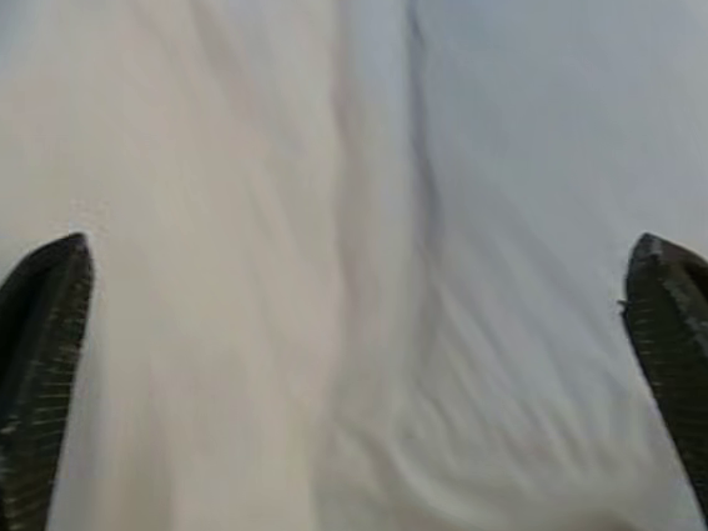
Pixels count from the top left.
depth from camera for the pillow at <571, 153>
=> approx. 62.7 centimeters
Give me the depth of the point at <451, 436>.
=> approx. 52.8 centimeters
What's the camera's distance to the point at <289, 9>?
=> approx. 58.1 centimeters
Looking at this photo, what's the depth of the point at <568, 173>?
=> approx. 61.5 centimeters
